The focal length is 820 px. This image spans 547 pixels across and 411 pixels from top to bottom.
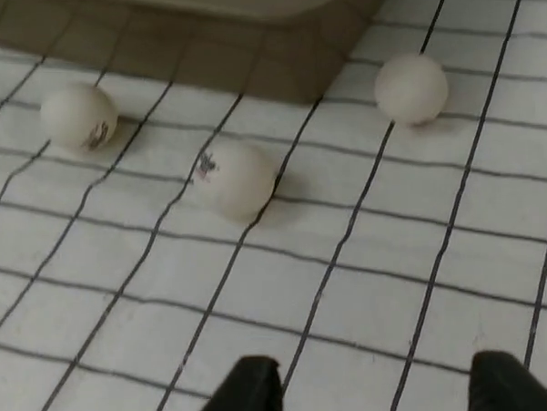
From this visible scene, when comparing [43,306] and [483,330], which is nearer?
[483,330]

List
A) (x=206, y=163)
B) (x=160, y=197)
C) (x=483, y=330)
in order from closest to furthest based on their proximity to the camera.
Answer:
1. (x=483, y=330)
2. (x=206, y=163)
3. (x=160, y=197)

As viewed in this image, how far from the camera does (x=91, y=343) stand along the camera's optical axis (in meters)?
0.39

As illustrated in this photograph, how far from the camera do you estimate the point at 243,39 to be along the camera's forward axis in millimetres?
436

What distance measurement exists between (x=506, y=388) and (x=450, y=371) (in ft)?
0.82

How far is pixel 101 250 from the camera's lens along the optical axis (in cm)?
42.3

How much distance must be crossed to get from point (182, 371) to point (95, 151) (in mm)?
163

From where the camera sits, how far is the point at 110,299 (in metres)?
0.40

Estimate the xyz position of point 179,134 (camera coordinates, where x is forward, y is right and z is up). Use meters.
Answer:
(0.473, -0.053, 0.040)

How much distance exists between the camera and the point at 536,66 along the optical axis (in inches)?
18.27

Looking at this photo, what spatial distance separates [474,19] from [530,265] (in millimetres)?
197

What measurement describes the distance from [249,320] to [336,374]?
5.0 centimetres

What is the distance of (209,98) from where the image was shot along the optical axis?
1.613ft

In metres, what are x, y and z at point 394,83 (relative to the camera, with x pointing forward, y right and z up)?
(0.426, 0.063, 0.064)

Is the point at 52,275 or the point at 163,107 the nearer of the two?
the point at 52,275

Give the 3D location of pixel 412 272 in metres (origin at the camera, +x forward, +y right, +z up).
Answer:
(0.379, 0.065, -0.031)

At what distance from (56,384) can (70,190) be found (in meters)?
0.12

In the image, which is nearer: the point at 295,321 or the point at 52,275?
the point at 295,321

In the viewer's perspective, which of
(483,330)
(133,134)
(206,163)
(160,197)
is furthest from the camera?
(133,134)

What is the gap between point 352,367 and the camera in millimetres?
351

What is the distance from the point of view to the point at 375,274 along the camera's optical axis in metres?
0.38

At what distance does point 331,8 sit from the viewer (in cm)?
39.4

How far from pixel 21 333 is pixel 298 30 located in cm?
19.6
